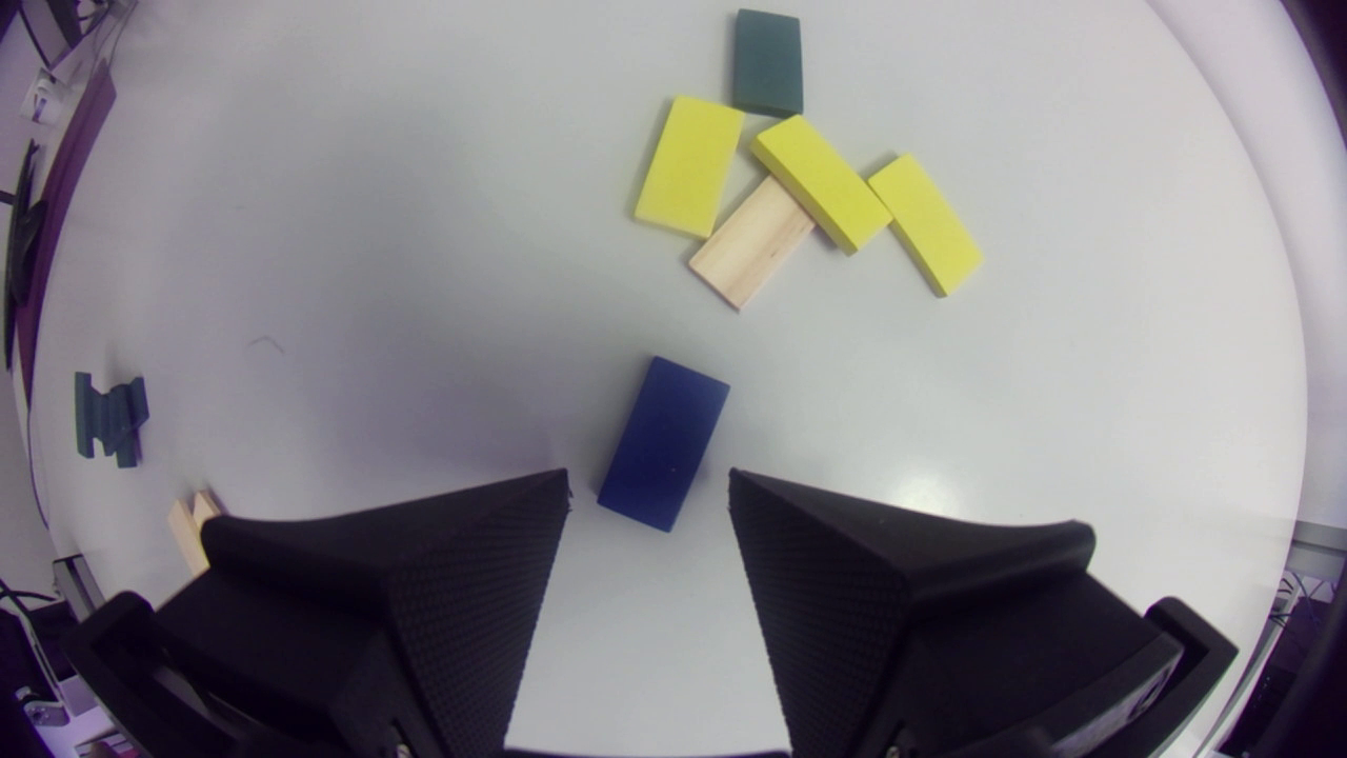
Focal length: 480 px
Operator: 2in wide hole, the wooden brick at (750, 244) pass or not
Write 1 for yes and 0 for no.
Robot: 1
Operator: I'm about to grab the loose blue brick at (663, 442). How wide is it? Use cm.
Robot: Around 2.1cm across.
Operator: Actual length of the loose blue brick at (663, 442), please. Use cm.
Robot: close to 4.1cm
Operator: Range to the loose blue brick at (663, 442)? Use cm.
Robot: Somewhere near 12.2cm.
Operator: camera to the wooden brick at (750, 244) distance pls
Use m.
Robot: 0.124m, roughly.
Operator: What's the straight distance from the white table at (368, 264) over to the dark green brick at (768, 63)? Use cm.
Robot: About 13.9cm apart.
